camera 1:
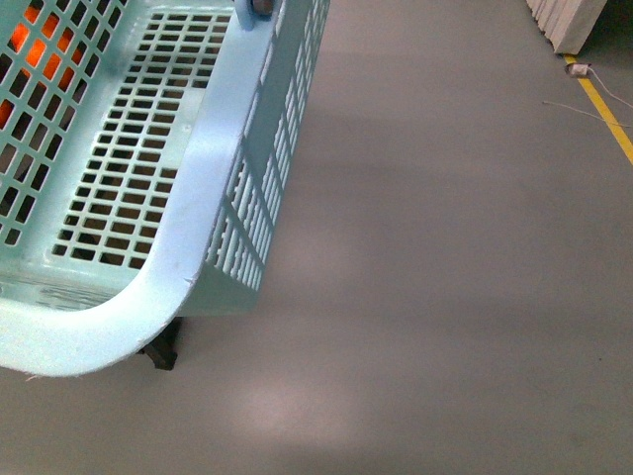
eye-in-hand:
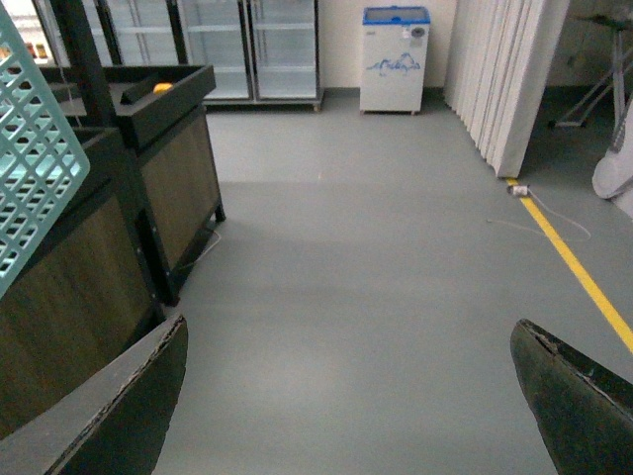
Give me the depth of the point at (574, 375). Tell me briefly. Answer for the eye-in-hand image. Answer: The point at (574, 375) sits about 3.1in away.
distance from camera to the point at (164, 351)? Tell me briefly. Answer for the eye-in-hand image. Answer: 3.3in.
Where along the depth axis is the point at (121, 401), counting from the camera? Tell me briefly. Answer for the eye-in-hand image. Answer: I'd say 2.8in.
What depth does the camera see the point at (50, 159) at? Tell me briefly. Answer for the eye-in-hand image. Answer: It's about 14.9in away.
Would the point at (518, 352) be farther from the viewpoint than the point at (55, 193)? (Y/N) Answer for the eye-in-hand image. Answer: N
